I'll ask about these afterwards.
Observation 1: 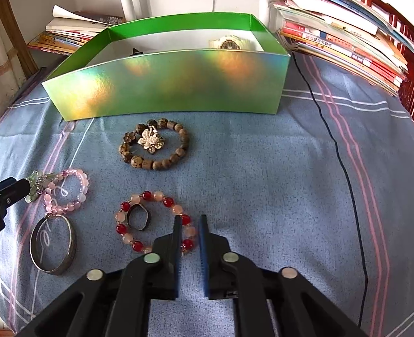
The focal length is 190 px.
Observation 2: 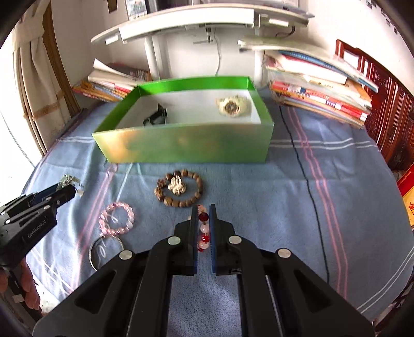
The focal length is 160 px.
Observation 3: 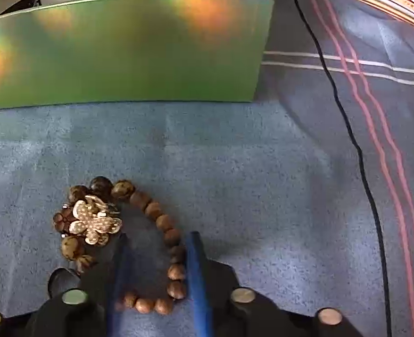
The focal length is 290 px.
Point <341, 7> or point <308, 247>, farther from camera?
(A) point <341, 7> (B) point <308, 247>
A
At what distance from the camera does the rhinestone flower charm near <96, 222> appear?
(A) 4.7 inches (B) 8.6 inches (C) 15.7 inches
A
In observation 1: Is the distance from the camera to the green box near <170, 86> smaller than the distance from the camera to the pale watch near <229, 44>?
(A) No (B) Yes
B
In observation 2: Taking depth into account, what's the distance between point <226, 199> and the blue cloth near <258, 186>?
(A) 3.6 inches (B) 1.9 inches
B
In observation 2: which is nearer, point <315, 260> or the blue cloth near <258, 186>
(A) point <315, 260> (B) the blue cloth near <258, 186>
A
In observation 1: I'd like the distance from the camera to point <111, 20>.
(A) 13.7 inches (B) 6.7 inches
A
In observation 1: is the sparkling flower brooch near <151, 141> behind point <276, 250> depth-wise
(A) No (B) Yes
B
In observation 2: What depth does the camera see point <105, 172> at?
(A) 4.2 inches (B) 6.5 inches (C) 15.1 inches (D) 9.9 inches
D
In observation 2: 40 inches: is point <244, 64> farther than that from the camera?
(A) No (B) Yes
A
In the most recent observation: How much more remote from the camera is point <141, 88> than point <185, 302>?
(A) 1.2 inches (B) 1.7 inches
B
